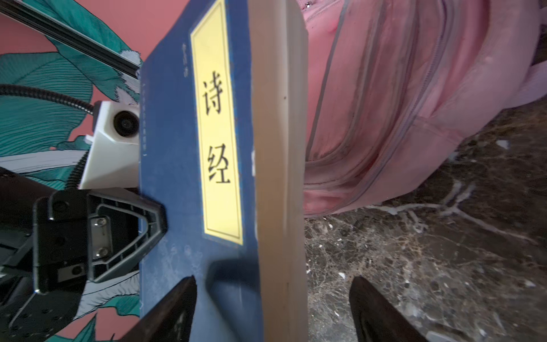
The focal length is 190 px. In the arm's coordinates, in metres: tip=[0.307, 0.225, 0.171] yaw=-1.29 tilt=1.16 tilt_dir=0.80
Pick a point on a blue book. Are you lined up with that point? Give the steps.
Blue book: at (217, 77)
Spot straight below the gripper: (269, 287)
Error right in the image: about 0.023 m (as if seen from straight overhead; perspective puts the point's pixel left of the landing spot)
Error up in the image: about 0.077 m
Image right, in the arm's axes = (cos(yaw), sin(yaw)) = (cos(-1.29), sin(-1.29)) = (0.277, -0.961)
Image up, in the arm's axes = (-sin(yaw), cos(yaw)) = (0.961, 0.277)
Move = error right * image right + error up * image up = 0.023 * (0.277, -0.961) + 0.077 * (0.961, 0.277) = (0.080, -0.001) m
Target = tip + move = (0.307, 0.225) + (0.080, -0.001) = (0.387, 0.224) m
Length of the move = sqrt(0.080^2 + (-0.001)^2) = 0.080 m
Lined up (within 0.02 m)? 0.080 >= 0.02, so no
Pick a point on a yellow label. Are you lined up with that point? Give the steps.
Yellow label: at (223, 225)
Spot straight below the gripper: (269, 287)
Error right in the image: about 0.005 m (as if seen from straight overhead; perspective puts the point's pixel left of the landing spot)
Error up in the image: about 0.024 m
Image right, in the arm's axes = (cos(yaw), sin(yaw)) = (cos(-1.29), sin(-1.29)) = (0.277, -0.961)
Image up, in the arm's axes = (-sin(yaw), cos(yaw)) = (0.961, 0.277)
Move = error right * image right + error up * image up = 0.005 * (0.277, -0.961) + 0.024 * (0.961, 0.277) = (0.024, 0.002) m
Target = tip + move = (0.307, 0.225) + (0.024, 0.002) = (0.331, 0.227) m
Length of the move = sqrt(0.024^2 + 0.002^2) = 0.024 m
Lined up (within 0.02 m)? 0.024 >= 0.02, so no
